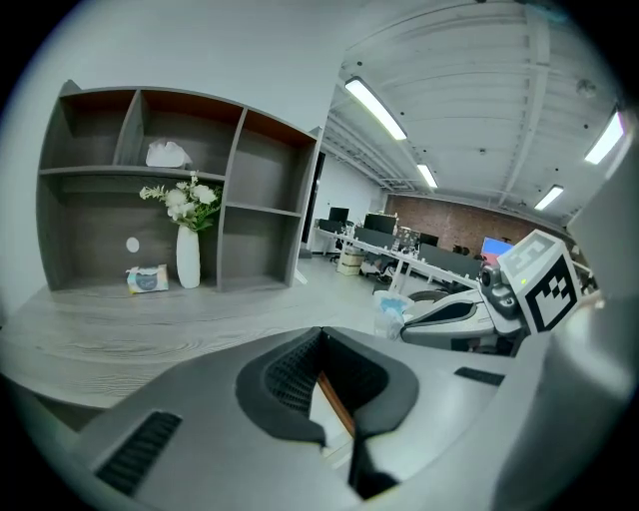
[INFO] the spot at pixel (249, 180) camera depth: 0.45 metres
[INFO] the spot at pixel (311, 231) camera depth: 3.65 metres
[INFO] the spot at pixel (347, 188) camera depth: 3.85 metres
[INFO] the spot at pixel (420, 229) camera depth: 4.27 metres
